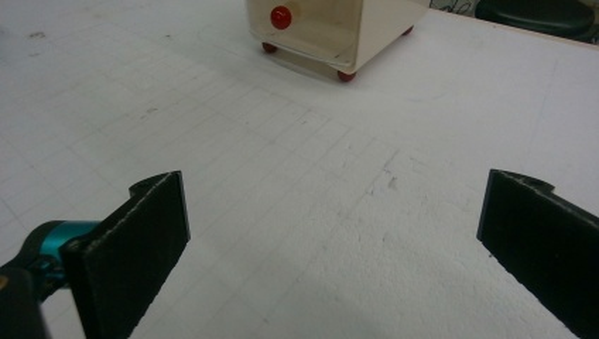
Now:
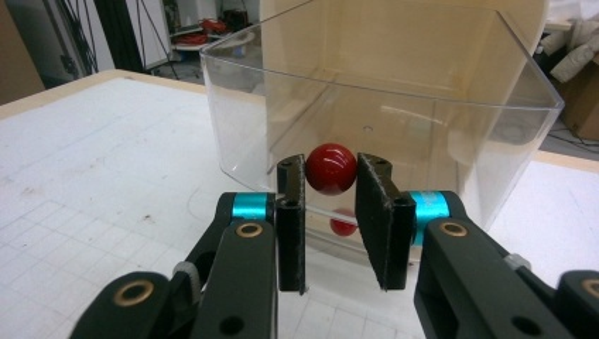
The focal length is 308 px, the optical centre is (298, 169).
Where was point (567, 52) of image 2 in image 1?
out of view
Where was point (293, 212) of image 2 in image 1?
on the gripper
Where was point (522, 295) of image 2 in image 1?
on the gripper
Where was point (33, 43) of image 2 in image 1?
out of view
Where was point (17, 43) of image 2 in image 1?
out of view
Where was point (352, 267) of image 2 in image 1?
[299, 77]
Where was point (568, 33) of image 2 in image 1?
out of view
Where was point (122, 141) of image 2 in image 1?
out of view
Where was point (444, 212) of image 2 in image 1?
on the gripper
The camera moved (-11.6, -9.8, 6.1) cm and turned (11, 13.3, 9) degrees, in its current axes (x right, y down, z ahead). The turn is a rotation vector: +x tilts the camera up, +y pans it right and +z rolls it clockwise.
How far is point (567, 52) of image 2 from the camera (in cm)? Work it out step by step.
Match in image 1: out of view, so can't triangulate
Estimated depth ≈ 168.4 cm
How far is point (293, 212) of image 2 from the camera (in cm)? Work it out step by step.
Match in image 1: it moves with the camera, so can't triangulate
Estimated depth ≈ 7.5 cm
